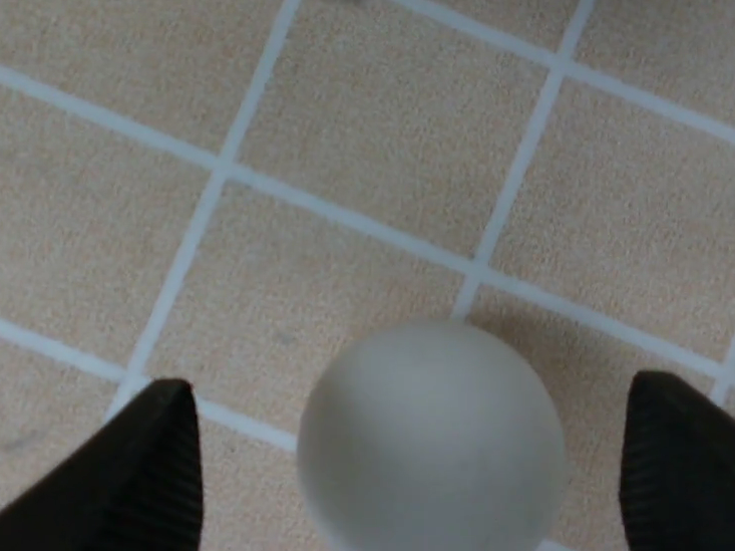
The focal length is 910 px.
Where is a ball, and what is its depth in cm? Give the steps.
Location: (432, 469)
Edge pixels: (299, 436), (562, 436)
Span in pixels = 562 − 299 = 263 px
Actual span ≈ 4.0 cm
Depth = focal length × actual span / span in pixels = 910 × 4.0 / 263 = 13.8 cm
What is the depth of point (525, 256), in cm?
15.9
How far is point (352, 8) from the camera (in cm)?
15.8
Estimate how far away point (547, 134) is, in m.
0.160
